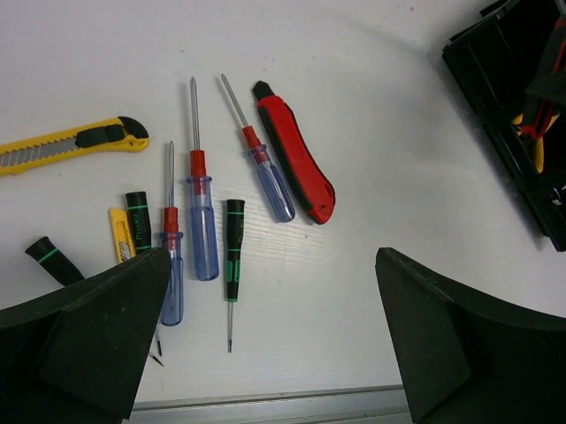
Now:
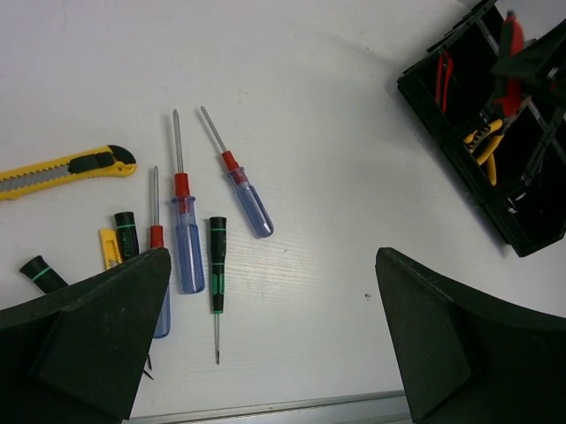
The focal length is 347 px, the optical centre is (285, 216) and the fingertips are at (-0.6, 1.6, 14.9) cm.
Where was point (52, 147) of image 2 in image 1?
[57, 117]
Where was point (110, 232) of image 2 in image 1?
[120, 213]
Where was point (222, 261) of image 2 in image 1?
[238, 246]
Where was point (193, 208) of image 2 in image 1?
[209, 190]
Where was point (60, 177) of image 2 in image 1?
[67, 152]
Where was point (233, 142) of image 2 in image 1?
[255, 116]
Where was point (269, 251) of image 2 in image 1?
[289, 236]
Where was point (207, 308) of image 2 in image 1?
[221, 295]
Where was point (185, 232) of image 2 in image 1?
[200, 215]
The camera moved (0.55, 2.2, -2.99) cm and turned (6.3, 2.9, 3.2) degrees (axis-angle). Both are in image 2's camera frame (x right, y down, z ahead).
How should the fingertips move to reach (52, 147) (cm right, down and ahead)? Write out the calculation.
Match in image 1: (57, 117)
Lens distortion: small
Corrected for the turn = (57, 117) rotated by (-6.3, -2.9, -3.2) degrees = (32, 168)
Disparity in y = 168 - 147 = 21 px
Pixels from centre = 168 - 216 = -48 px
Depth = (focal length × move down - pixels from centre × move ahead) / disparity = (347 × 2.2 - (-48) × (-2.99)) / 21 = (763.4 - 143.52) / 21 = 619.88 / 21 = 29.5 cm
Right of the camera ≈ -20.1 cm
Down from the camera ≈ -6.0 cm
Offset = (right, down, depth) - fingertips = (-20.1, -6.0, 29.5) - (-0.6, 1.6, 14.9) = (-19.5, -7.6, 14.6) cm
Would closing now pinch that exact spot? no
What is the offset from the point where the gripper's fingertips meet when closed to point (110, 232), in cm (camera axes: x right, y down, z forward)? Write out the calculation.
Match in image 1: (120, 213)
Lens distortion: small
Corrected for the turn = (120, 213) rotated by (-6.3, -2.9, -3.2) degrees = (98, 262)
Disparity in y = 262 - 232 = 30 px
Pixels from centre = 262 - 216 = 46 px
Depth = (focal length × move down - pixels from centre × move ahead) / disparity = (347 × 2.2 - 46 × (-2.99)) / 30 = (763.4 - (-137.54)) / 30 = 900.94 / 30 = 30.0 cm
Right of the camera ≈ -15.3 cm
Down from the camera ≈ 1.4 cm
Offset = (right, down, depth) - fingertips = (-15.3, 1.4, 30.0) - (-0.6, 1.6, 14.9) = (-14.7, -0.2, 15.1) cm
Would closing now pinch that exact spot? no
